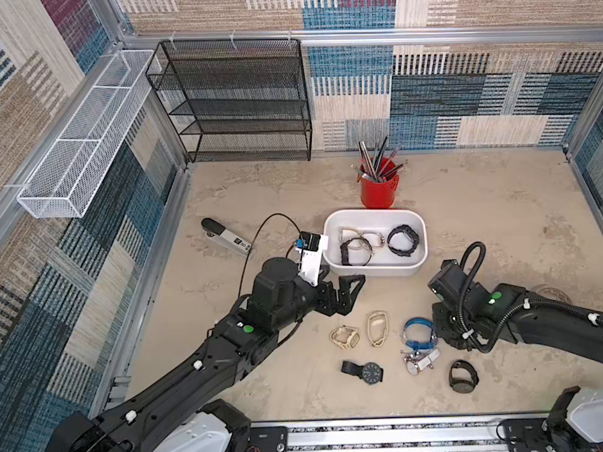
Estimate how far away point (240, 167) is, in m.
1.20
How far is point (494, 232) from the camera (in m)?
1.05
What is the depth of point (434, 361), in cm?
83.1
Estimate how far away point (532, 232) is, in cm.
105.5
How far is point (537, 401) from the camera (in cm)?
80.2
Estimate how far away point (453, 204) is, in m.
1.11
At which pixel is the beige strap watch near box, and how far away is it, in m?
(380, 239), 1.010 m
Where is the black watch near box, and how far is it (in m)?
(405, 228), 1.004 m
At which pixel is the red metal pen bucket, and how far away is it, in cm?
(380, 192), 109.6 cm
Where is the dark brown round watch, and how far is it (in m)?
(460, 385), 0.794 m
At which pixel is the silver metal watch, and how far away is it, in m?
(416, 362), 0.819 m
